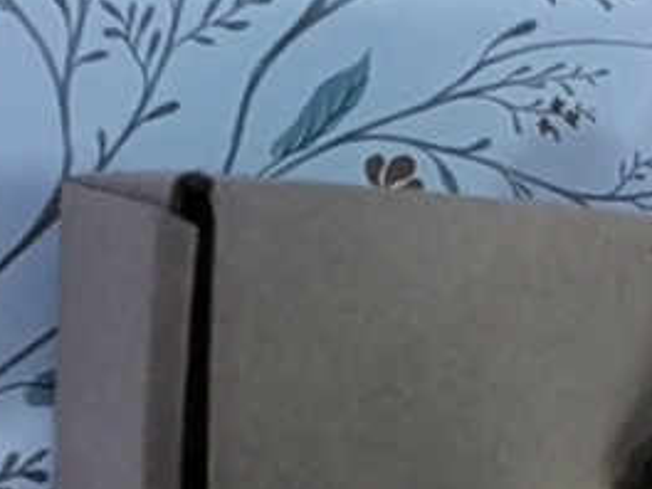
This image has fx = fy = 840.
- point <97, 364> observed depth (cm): 11.3
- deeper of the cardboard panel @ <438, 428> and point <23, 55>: point <23, 55>
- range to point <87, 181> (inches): 5.1
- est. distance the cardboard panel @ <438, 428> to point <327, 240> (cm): 3.0
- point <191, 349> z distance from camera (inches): 3.6
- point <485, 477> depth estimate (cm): 11.0
